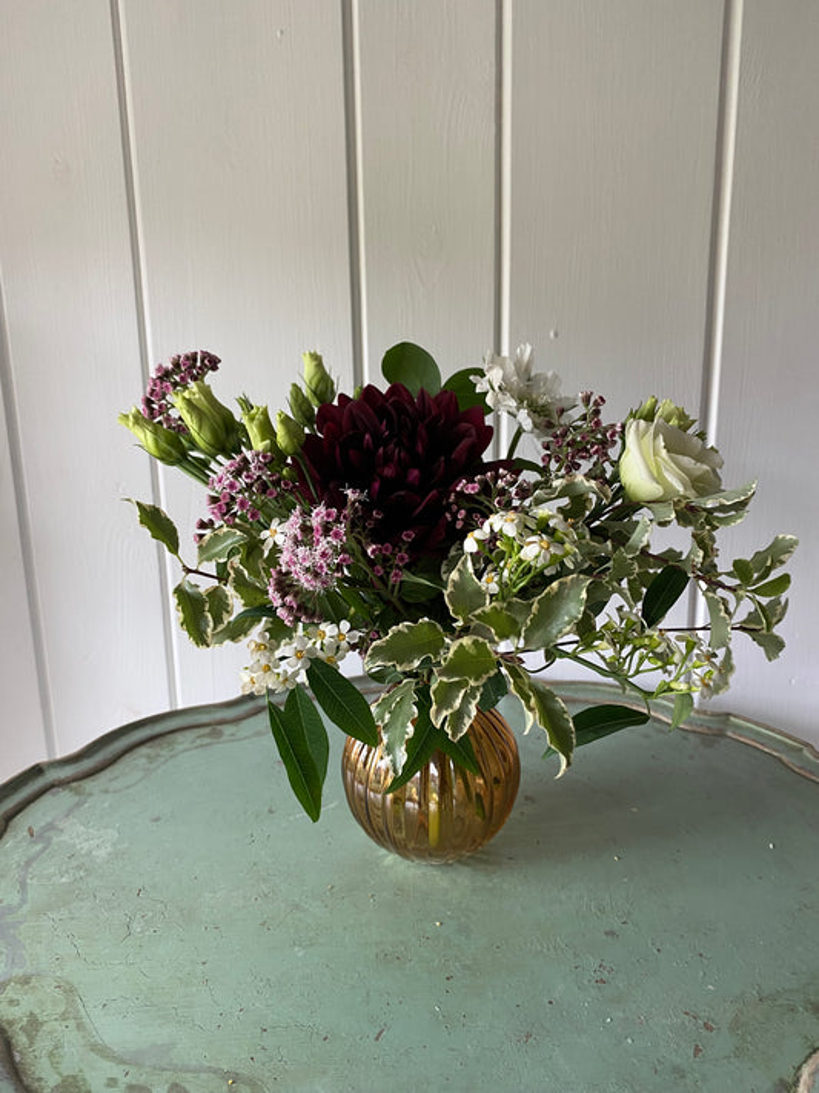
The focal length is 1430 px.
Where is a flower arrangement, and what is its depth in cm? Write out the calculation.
Pixel: (452, 551)
Edge pixels: (139, 514), (784, 592)
Apparent span = sqrt((784 - 139)^2 + (592 - 514)^2) = 650 px
Real span ≈ 30.2 cm
Depth = focal length * real span / apparent span = 1430 * 30.2 / 650 = 66.4 cm
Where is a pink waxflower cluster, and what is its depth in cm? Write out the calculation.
Pixel: (308, 560)
Edge pixels: (285, 621), (328, 506)
Apparent span = sqrt((328 - 285)^2 + (621 - 506)^2) = 123 px
Real span ≈ 5.4 cm
Depth = focal length * real span / apparent span = 1430 * 5.4 / 123 = 62.8 cm
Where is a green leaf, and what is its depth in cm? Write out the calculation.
Pixel: (301, 747)
Edge pixels: (291, 691), (314, 823)
Apparent span = sqrt((314 - 291)^2 + (823 - 691)^2) = 134 px
Real span ≈ 6.4 cm
Depth = focal length * real span / apparent span = 1430 * 6.4 / 134 = 68.3 cm
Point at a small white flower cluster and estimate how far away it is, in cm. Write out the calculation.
Pixel: (295, 655)
Edge pixels: (242, 680), (357, 631)
Apparent span = sqrt((357 - 242)^2 + (680 - 631)^2) = 125 px
Real span ≈ 5.8 cm
Depth = focal length * real span / apparent span = 1430 * 5.8 / 125 = 66.4 cm
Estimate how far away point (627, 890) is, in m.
0.741
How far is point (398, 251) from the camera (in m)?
0.978
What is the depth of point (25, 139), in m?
0.975
